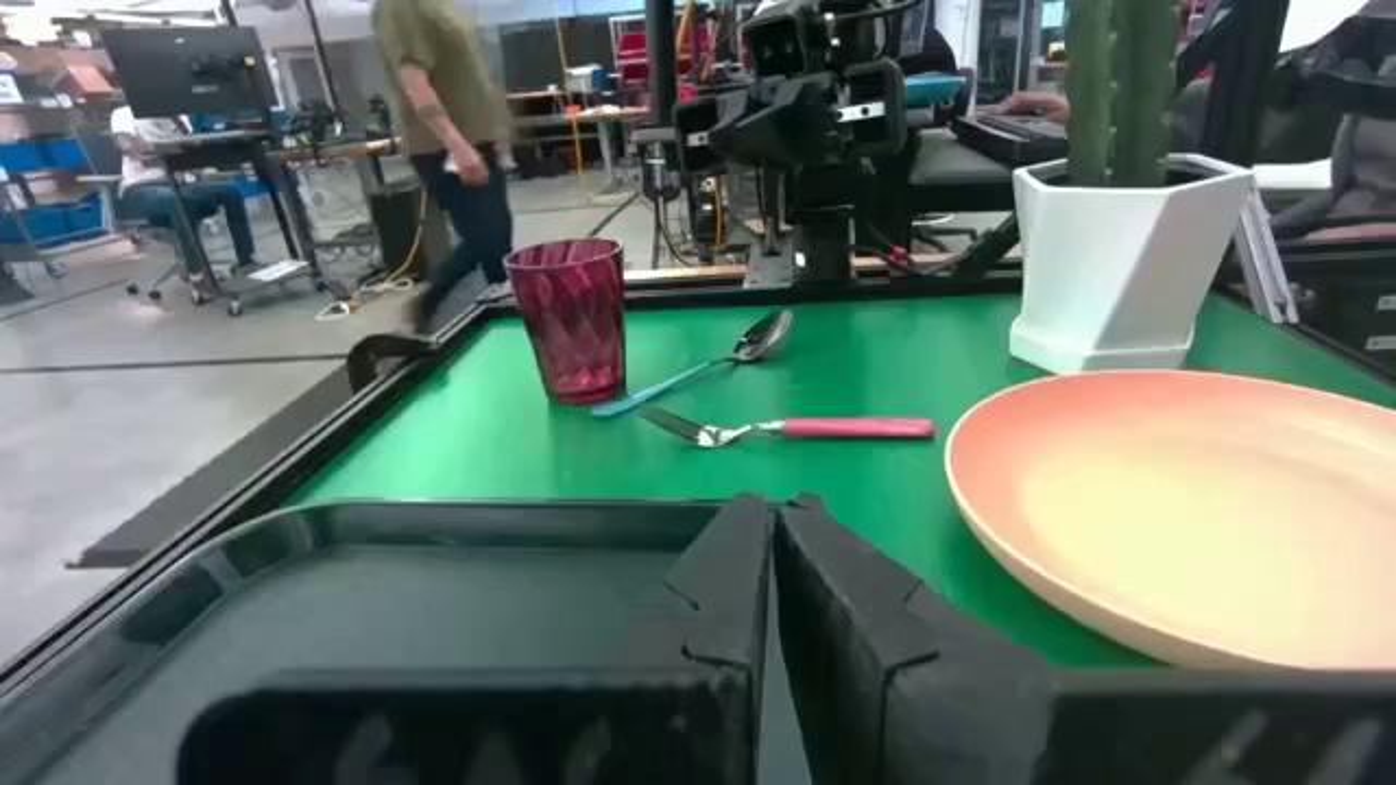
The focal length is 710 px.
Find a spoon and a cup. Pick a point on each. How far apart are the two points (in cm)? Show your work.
Spoon: pixel (757, 349), depth ≈ 56.4 cm
Cup: pixel (563, 273), depth ≈ 45.7 cm
Difference in the image plane ≈ 14.0 cm
Depth difference = 56.4 - 45.7 = 10.7 cm
Distance = √(difference in the image plane² + depth difference²) = √(14.0² + 10.7²) = 17.6 cm
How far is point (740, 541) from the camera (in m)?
0.084
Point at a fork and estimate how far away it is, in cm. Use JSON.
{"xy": [825, 426], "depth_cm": 44.5}
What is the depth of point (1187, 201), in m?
0.461
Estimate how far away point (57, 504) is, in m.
1.932
